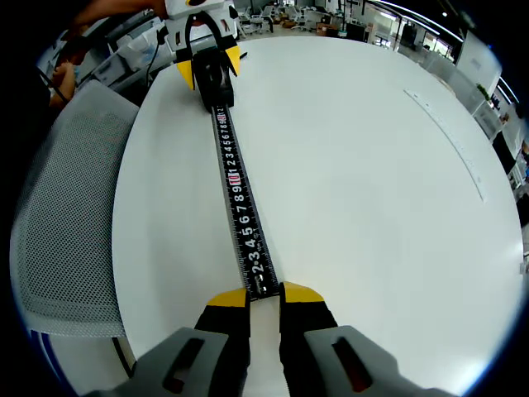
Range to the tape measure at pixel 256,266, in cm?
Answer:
roughly 11.5 cm
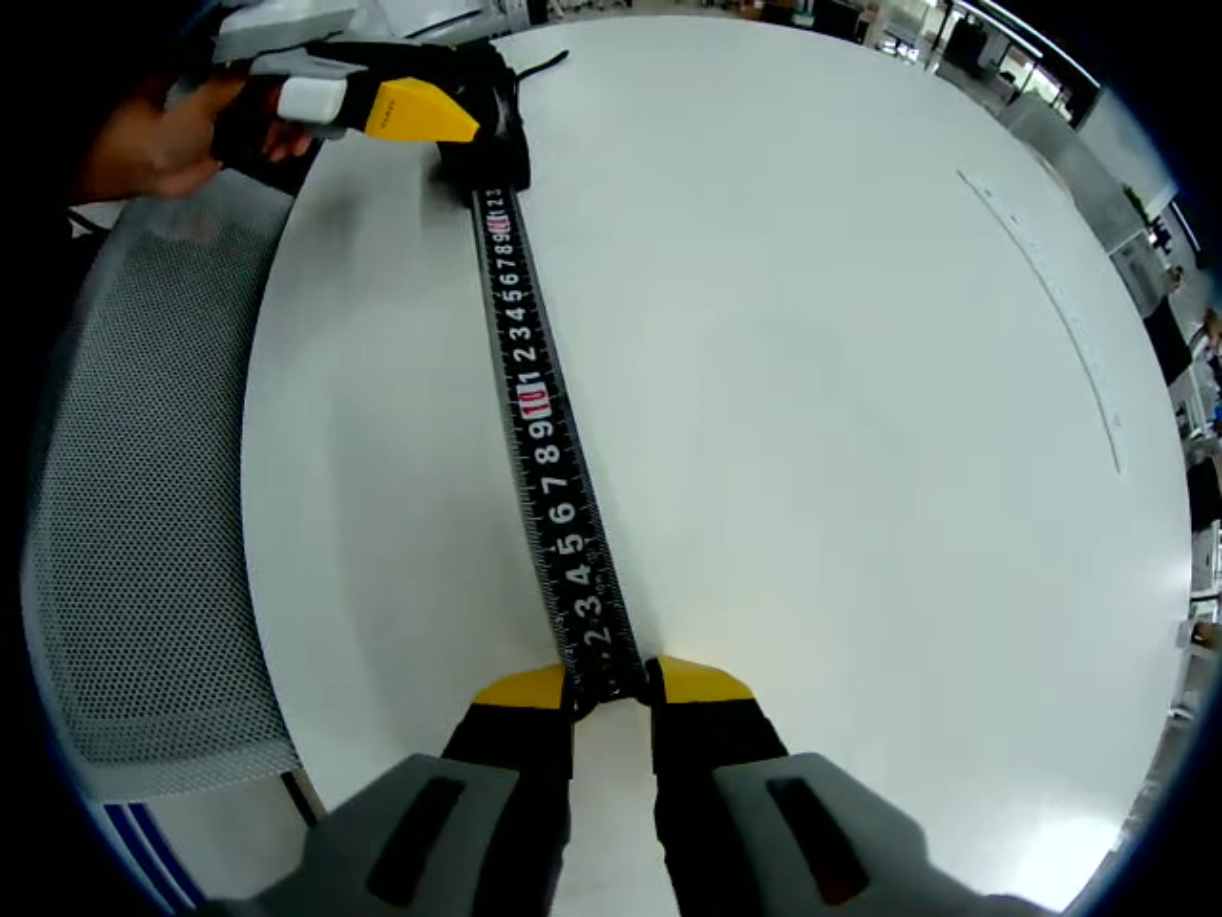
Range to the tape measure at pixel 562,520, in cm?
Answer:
roughly 12.0 cm
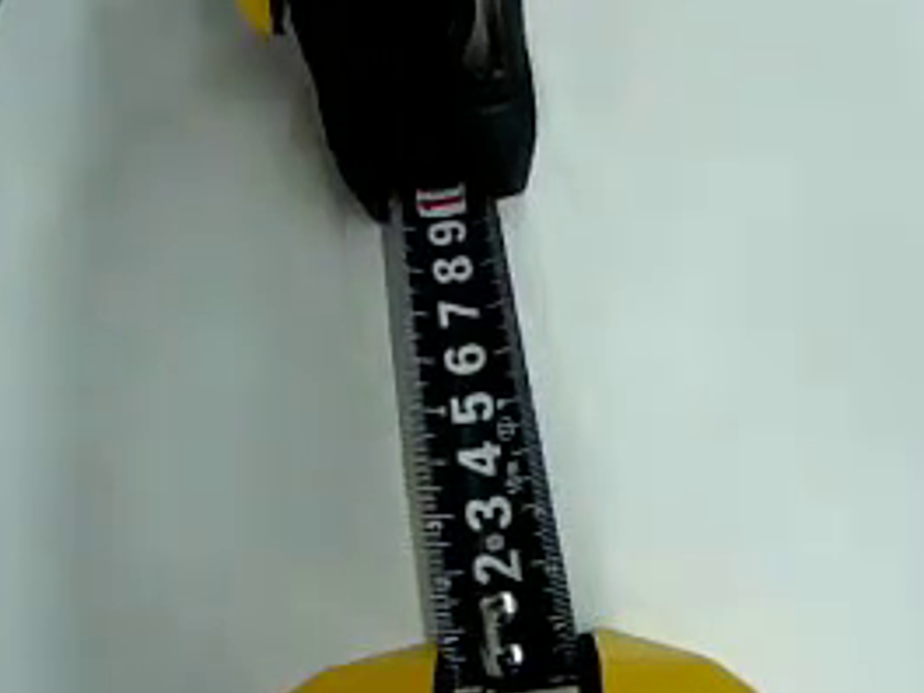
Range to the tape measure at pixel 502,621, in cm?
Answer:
roughly 11.1 cm
